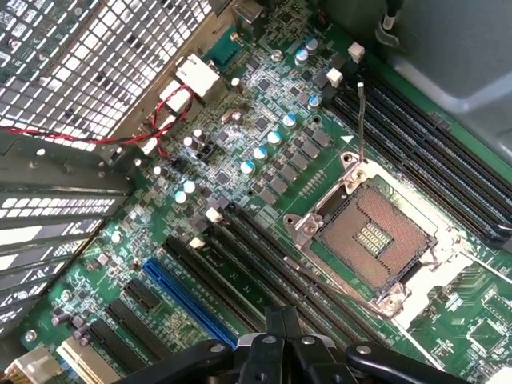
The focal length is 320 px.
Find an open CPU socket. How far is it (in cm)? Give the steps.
Position in the image: (370, 237)
Opposite edges: (350, 269), (419, 194)
Apparent span = sqrt((419 - 350)^2 + (269 - 194)^2) = 102 px
Physical span ≈ 6.7 cm
Depth = focal length * physical span / apparent span = 320 * 6.7 / 102 = 21.0 cm
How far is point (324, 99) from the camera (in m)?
0.20
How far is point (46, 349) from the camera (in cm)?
23.0
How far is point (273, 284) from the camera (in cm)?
20.8
